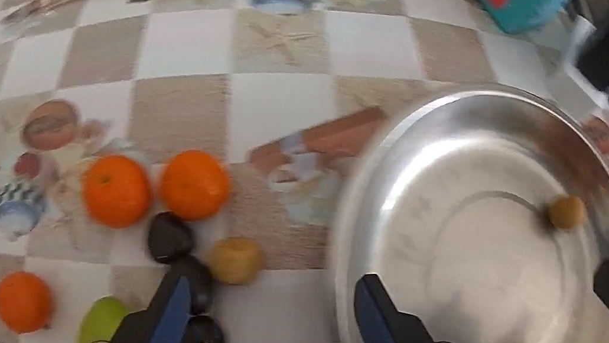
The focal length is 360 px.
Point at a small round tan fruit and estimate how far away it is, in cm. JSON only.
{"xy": [233, 257], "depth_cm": 17.1}
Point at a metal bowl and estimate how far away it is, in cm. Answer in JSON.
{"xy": [440, 209], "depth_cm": 19.7}
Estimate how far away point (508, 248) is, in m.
0.189
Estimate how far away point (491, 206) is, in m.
0.197
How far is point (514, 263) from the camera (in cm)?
18.5
